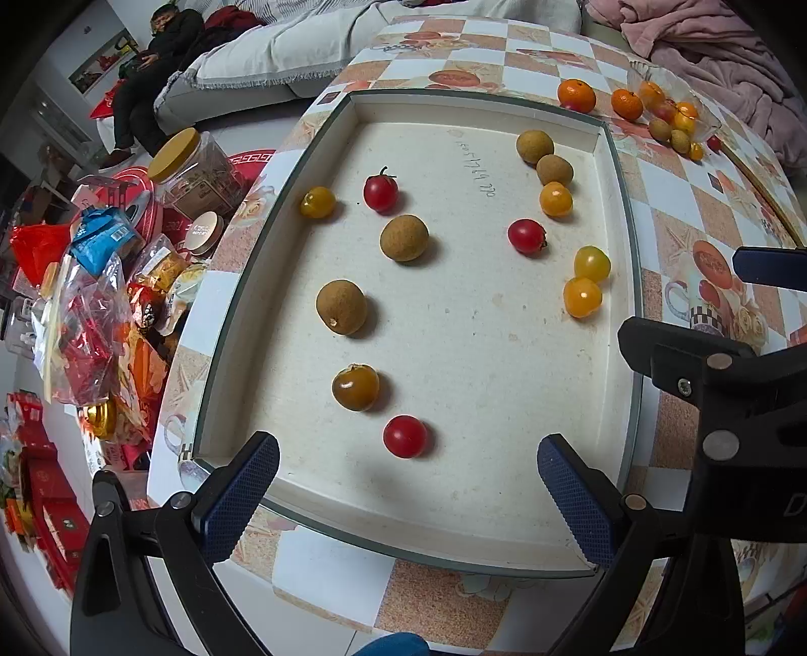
Query: Measured from the camera's view, what's the offset of the shallow white tray at pixel (474, 344) from the red tomato at pixel (404, 433) in left/right, up/down and forward/back? No need to be exact.
Result: Right: 36 mm / up: 40 mm / forward: 23 mm.
Query: Is the red tomato at pixel (404, 433) narrow enough to fit in a gripper that opens to 30 mm? True or false?
Result: True.
